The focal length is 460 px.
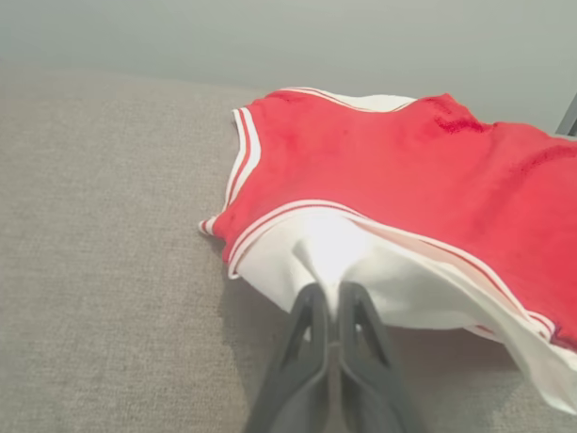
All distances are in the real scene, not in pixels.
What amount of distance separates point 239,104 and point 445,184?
0.193m

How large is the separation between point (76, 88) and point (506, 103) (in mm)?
692

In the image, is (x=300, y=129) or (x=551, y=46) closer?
(x=300, y=129)

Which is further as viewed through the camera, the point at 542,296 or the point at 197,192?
the point at 197,192

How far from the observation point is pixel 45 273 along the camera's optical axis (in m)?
0.236

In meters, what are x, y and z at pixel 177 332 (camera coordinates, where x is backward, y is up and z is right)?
(-0.217, -0.054, -0.051)

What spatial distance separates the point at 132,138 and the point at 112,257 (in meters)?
0.125

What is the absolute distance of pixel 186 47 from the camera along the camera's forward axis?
2.479 ft

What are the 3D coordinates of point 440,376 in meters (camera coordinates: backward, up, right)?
(-0.211, -0.077, 0.073)

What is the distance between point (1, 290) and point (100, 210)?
0.068 m

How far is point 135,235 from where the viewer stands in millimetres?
262

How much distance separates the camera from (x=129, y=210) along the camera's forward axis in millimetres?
278

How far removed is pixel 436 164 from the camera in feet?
1.142

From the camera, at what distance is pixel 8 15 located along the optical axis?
73.5cm

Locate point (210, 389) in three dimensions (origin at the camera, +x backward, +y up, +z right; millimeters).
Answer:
(-197, -74, -33)

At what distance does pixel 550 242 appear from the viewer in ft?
0.980

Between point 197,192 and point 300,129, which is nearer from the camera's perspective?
point 197,192

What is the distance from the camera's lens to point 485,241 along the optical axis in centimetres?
28.9

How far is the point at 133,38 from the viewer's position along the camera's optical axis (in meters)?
0.749

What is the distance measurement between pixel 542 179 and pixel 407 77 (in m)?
0.462

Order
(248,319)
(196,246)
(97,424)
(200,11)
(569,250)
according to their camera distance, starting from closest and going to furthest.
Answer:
1. (97,424)
2. (248,319)
3. (196,246)
4. (569,250)
5. (200,11)

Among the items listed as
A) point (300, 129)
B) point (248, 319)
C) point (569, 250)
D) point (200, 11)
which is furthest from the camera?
point (200, 11)

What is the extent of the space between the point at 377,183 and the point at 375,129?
0.240ft
